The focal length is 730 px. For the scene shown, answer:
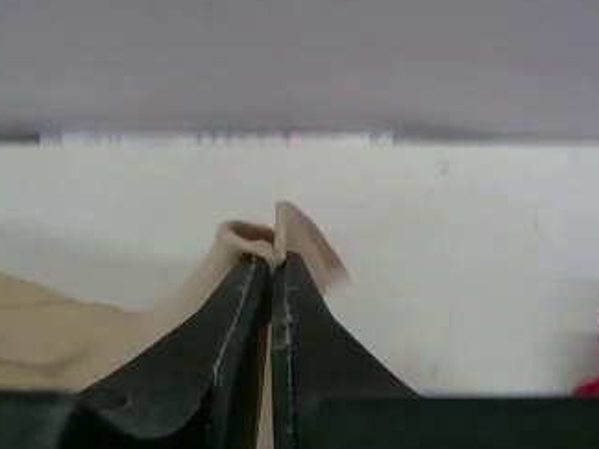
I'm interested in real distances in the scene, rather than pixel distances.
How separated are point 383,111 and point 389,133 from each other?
35 millimetres

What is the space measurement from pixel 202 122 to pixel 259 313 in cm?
49.8

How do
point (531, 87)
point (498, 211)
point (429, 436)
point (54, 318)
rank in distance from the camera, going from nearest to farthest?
1. point (429, 436)
2. point (54, 318)
3. point (531, 87)
4. point (498, 211)

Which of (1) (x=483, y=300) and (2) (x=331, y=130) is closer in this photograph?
(1) (x=483, y=300)

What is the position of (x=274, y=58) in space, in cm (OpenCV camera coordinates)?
(-1.7, -11.6, 50.0)

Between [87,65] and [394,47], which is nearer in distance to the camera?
[394,47]

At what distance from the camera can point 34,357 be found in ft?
1.442

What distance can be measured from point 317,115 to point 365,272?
0.129 m

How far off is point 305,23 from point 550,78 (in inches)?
6.75

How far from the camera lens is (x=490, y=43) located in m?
0.459

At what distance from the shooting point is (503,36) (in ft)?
1.474

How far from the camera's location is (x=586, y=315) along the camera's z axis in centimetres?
50.5

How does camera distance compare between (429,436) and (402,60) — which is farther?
(402,60)

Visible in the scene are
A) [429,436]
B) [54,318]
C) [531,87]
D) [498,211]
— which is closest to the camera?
[429,436]

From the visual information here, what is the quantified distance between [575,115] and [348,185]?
0.180 metres

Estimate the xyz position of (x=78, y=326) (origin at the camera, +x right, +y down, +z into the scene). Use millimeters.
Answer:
(-137, 63, 451)

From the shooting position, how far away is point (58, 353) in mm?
440

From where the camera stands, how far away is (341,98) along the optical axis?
54.1 centimetres

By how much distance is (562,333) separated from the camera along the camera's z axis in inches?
19.79

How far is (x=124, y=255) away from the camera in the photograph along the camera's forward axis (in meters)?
0.595

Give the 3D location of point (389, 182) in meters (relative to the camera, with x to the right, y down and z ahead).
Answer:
(0.071, -0.034, 0.576)

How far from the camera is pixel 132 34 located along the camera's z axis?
489mm

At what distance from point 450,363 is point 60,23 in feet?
1.169
